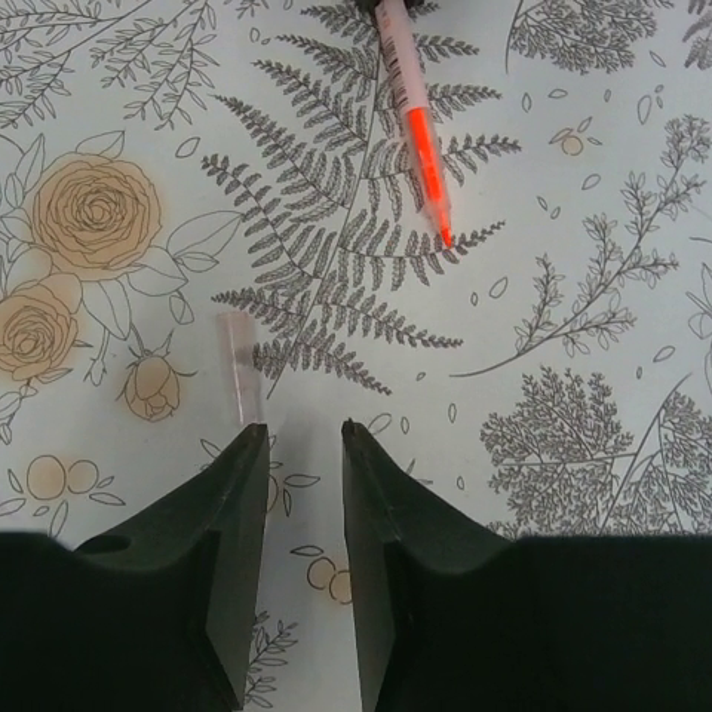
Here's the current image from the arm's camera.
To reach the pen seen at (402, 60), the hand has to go right.
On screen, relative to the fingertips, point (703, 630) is lower.
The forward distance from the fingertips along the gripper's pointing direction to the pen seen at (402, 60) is 12 cm.
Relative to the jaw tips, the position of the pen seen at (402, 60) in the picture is higher.
